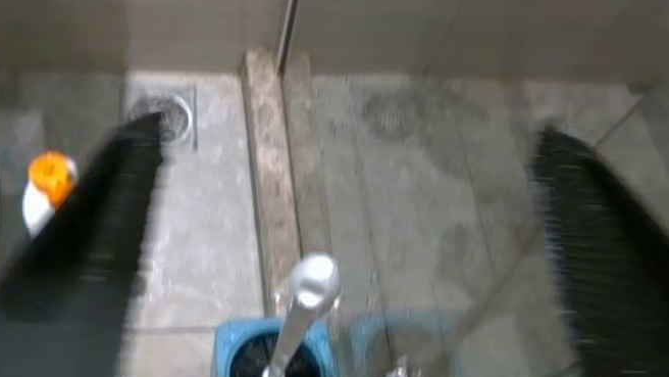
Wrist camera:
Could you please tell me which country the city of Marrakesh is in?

Marrakesh is in Morocco.

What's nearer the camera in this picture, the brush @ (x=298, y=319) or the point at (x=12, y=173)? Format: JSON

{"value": "brush @ (x=298, y=319)"}

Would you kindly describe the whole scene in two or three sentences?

The view looks down at a tiled floor with a round drain near the wall and a raised stone strip running through the middle. A blue container with a pale-handled item stands at the bottom, and a white object with an orange top is on the left. Dark gripper fingers reach in from both sides, and the picture is rather blurry.

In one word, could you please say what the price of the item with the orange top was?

Unknown

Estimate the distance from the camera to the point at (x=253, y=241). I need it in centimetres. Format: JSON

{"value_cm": 80.3}

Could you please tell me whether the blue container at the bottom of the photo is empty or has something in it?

Something is in it

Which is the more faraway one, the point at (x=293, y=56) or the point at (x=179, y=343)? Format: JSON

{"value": "point at (x=293, y=56)"}

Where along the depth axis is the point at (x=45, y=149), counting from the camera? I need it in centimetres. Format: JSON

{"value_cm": 80.9}

